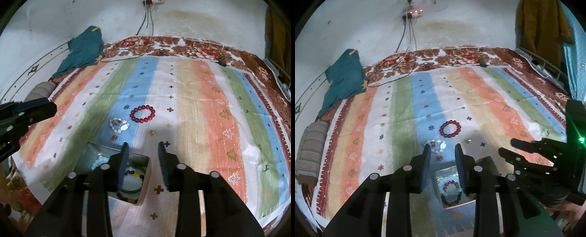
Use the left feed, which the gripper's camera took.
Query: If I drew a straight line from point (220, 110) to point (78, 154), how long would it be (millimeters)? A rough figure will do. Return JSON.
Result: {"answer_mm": 462}
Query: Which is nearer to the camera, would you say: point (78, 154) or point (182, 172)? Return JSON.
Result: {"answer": "point (182, 172)"}
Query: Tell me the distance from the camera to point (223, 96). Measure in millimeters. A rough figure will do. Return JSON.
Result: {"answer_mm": 359}
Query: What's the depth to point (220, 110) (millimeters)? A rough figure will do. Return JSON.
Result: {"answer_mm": 318}
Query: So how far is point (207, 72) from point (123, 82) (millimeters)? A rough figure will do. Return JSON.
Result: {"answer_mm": 426}
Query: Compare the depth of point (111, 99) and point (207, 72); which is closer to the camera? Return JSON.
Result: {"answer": "point (111, 99)"}
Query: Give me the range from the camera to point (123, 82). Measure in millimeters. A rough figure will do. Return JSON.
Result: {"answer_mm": 476}
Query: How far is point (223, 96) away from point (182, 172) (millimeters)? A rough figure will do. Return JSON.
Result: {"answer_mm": 421}
